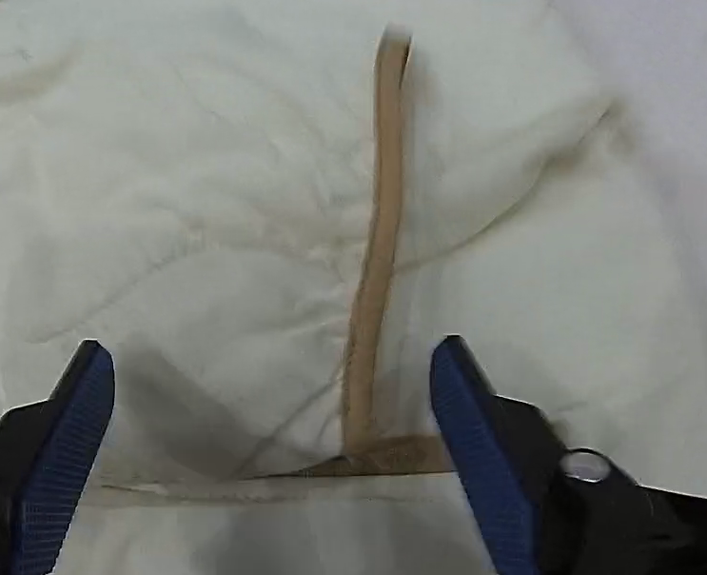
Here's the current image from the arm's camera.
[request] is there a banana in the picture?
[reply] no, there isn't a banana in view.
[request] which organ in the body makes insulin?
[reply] the pancreas
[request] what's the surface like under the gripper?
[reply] wrinkled off-white fabric
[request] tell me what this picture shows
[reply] a gripper with two blue and black fingers is over some wrinkled off-white fabric with tan trim.
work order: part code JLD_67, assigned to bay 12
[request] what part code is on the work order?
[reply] JLD_67
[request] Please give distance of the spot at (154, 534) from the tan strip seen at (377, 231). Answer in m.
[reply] around 0.091 meters
